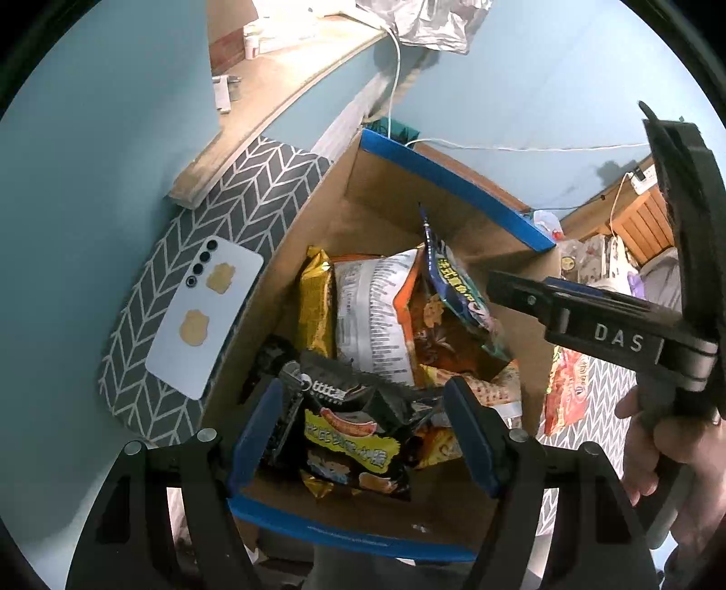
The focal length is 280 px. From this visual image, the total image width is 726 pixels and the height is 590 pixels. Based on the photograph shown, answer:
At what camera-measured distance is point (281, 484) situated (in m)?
0.18

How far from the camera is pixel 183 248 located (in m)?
0.25

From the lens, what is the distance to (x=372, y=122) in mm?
1027

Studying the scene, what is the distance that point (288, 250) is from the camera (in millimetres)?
182

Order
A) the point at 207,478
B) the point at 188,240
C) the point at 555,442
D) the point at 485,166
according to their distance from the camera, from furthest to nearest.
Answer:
the point at 485,166
the point at 555,442
the point at 188,240
the point at 207,478

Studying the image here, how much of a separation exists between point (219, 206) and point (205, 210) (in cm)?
1.7

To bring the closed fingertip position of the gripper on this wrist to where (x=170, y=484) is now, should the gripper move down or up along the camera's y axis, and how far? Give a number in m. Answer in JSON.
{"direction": "down", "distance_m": 0.020}

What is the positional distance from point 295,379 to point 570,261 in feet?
4.39

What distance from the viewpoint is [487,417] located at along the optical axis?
7.8 cm

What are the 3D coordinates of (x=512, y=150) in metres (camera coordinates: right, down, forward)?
(0.718, -0.727, 1.015)

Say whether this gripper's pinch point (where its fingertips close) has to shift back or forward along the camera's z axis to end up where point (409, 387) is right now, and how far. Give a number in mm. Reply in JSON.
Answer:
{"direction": "forward", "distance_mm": 26}

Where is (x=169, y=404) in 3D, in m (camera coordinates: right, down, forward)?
(-0.184, 0.096, 0.212)

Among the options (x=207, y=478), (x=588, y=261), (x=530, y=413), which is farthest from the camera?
(x=588, y=261)

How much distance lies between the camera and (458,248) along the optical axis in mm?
302

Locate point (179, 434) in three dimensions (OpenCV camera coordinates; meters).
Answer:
(-0.174, 0.124, 0.206)

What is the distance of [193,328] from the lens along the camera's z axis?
0.768 ft

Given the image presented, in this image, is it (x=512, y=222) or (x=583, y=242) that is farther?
(x=583, y=242)

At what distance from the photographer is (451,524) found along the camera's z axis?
0.602 feet

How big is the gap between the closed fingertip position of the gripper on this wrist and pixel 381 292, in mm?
83

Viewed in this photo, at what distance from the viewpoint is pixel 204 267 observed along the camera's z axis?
0.821ft

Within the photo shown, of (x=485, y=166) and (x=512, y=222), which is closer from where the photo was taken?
(x=512, y=222)

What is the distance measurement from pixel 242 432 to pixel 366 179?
252 millimetres

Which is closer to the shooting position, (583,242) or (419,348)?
(419,348)

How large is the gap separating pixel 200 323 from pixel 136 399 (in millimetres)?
112

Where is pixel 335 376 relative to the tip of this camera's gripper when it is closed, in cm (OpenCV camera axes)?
(-1.4, 0.7, 2.9)

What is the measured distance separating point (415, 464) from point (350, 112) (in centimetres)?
97.9

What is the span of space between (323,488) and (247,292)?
191 millimetres
